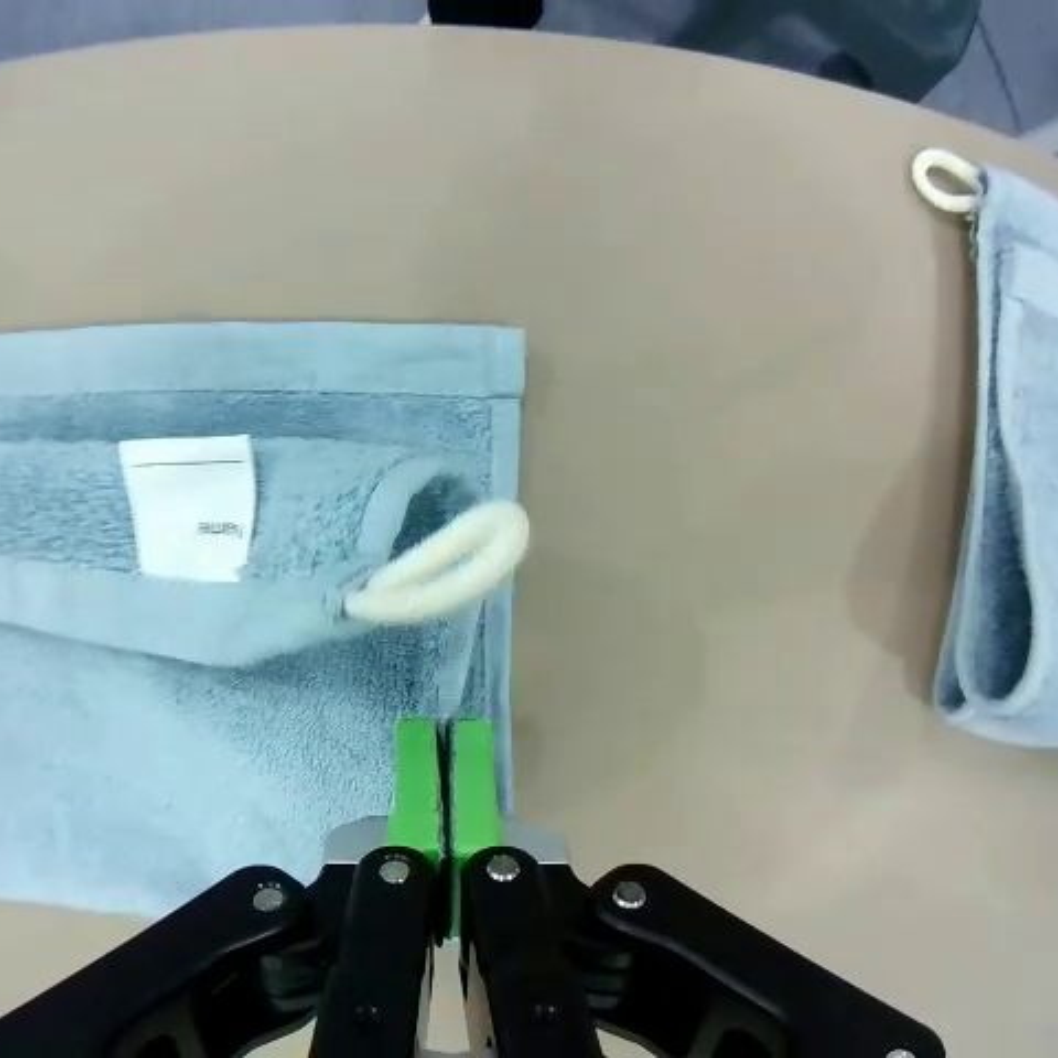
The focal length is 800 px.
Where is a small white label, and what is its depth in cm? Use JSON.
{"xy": [190, 486], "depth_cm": 19.6}
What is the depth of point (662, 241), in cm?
20.1
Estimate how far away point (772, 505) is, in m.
0.21
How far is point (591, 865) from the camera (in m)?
0.22
